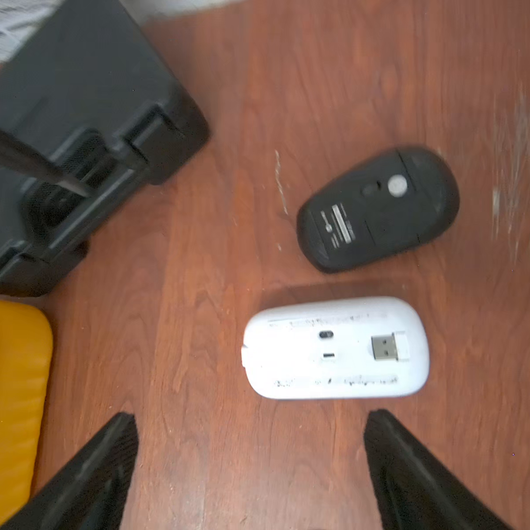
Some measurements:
The white mouse located at (342, 348): how long? Answer: around 0.115 m
Measure the width of the black mouse located at (389, 205) from the image. Answer: around 0.060 m
I want to know how far the white mouse located at (342, 348) is from the camera. Answer: around 0.184 m
What's the z-distance of the black mouse located at (389, 205) from the camera? Answer: around 0.188 m
